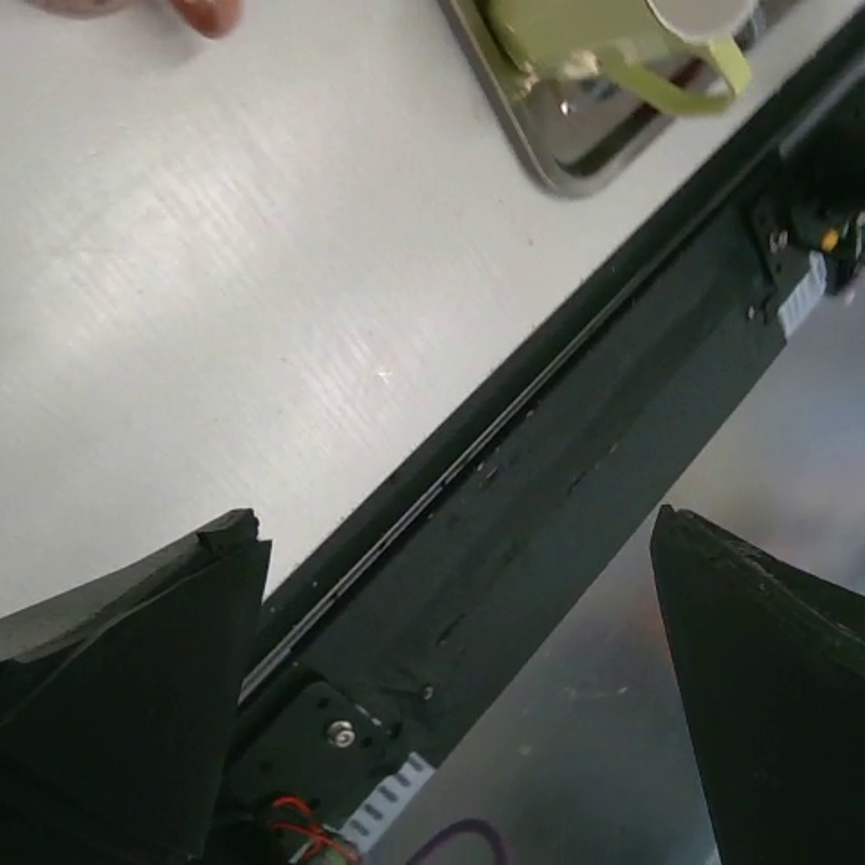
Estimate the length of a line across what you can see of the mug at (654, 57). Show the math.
Real size ≈ 11.2 cm
Opposite edges: (510, 57), (745, 57)
Size in pixels = 745 - 510 = 235 px
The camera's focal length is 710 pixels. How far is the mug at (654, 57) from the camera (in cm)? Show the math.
Depth = focal length · real size / size in pixels = 710 · 11.2 / 235 = 33.8 cm
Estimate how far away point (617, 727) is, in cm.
51.2
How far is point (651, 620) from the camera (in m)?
0.513
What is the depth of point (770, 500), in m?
0.576
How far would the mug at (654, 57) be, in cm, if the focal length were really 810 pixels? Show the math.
Depth = focal length · real size / size in pixels = 810 · 11.2 / 235 = 38.6 cm
